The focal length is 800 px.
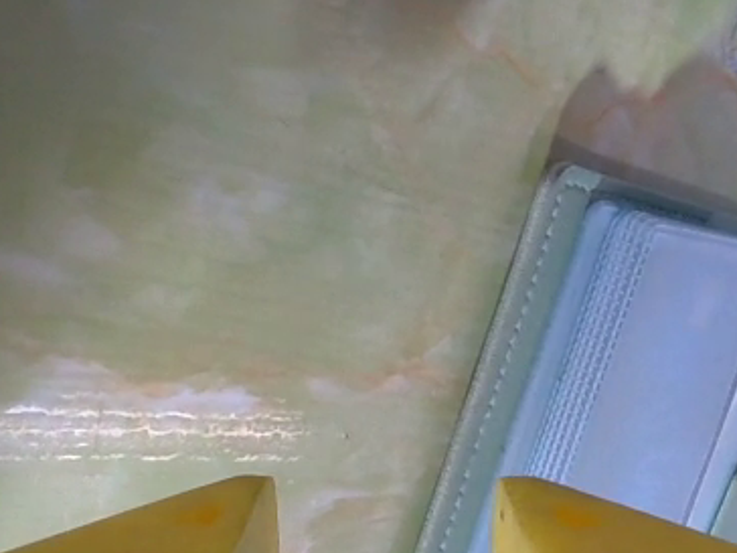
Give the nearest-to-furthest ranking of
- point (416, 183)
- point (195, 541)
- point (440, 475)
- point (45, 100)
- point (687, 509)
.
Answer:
point (195, 541) → point (45, 100) → point (416, 183) → point (440, 475) → point (687, 509)

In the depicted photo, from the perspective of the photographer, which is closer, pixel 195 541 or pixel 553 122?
pixel 195 541

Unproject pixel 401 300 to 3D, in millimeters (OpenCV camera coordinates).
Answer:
(6, 4, 137)

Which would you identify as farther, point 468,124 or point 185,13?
point 468,124

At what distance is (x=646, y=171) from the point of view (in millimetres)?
162

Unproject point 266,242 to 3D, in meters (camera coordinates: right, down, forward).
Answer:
(-0.015, -0.005, 0.119)

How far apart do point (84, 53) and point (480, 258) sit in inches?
3.03

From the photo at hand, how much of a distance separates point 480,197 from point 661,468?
81mm

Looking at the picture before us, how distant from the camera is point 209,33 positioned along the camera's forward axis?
10.4 cm

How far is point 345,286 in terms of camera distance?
0.130 meters

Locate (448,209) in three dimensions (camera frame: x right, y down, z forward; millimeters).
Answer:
(14, -12, 136)

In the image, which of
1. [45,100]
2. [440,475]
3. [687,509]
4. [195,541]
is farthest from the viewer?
[687,509]

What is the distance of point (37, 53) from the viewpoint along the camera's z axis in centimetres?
9.4

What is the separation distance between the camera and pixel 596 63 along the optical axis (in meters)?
0.144

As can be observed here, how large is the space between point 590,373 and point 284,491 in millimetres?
60

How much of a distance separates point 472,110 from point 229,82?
44mm

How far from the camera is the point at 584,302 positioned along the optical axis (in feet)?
0.479

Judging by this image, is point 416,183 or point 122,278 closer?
point 122,278

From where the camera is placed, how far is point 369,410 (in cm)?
14.2

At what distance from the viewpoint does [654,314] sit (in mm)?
155

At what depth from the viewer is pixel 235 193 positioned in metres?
0.114

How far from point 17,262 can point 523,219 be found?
0.284 feet

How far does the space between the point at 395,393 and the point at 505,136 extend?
0.162ft
